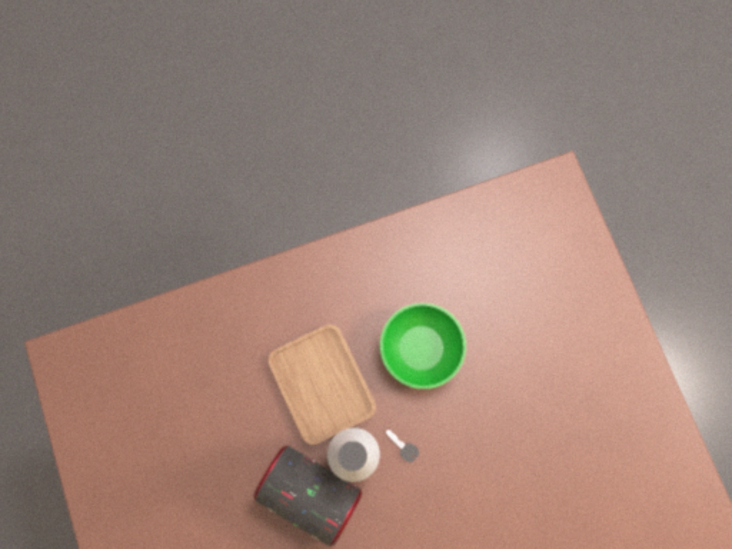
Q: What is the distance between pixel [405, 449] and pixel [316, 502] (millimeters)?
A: 138mm
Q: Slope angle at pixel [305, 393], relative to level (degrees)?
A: 0 deg
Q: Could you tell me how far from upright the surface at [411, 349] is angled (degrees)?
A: 90 deg
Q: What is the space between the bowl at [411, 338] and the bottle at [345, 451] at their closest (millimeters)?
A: 73mm
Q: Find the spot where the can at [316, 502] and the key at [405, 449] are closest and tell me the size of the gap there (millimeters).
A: 67mm
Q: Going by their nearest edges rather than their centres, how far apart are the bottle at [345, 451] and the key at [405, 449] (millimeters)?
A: 17mm
